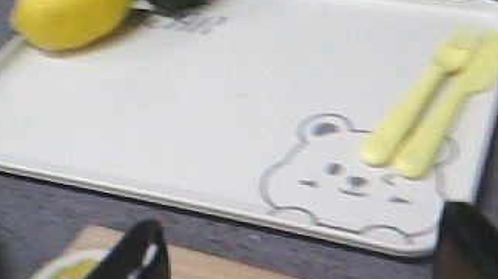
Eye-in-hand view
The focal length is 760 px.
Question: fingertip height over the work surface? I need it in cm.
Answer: I'd estimate 23.9 centimeters.

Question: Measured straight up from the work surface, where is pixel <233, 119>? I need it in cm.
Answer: Its height is 0.0 centimeters.

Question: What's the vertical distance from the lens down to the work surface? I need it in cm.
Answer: The camera is at 33.3 centimeters.

